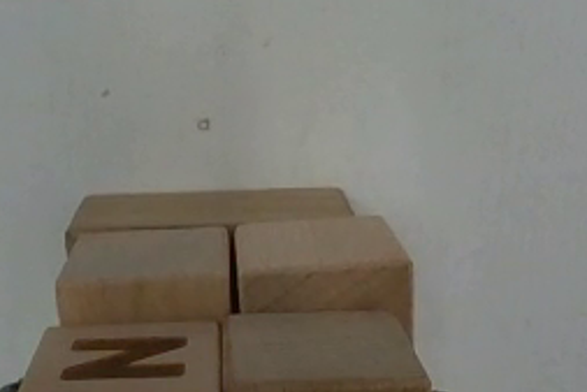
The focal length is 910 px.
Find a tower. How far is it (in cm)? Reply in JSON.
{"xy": [312, 265], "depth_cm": 15.7}
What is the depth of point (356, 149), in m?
0.208
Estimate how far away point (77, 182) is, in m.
0.209
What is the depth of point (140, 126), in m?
0.204
